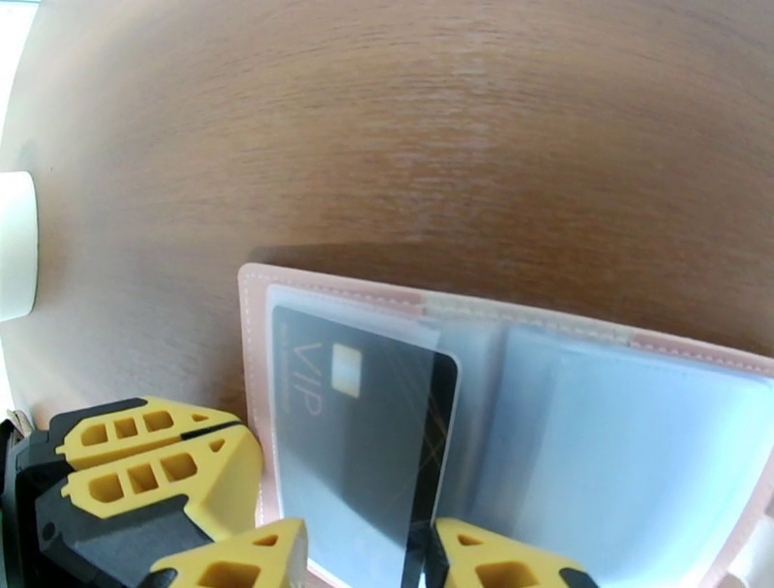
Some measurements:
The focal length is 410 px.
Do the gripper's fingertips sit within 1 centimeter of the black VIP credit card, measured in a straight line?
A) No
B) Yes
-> A
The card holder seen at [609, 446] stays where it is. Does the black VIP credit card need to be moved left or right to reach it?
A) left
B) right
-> B
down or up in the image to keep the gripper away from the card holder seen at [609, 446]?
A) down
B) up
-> A
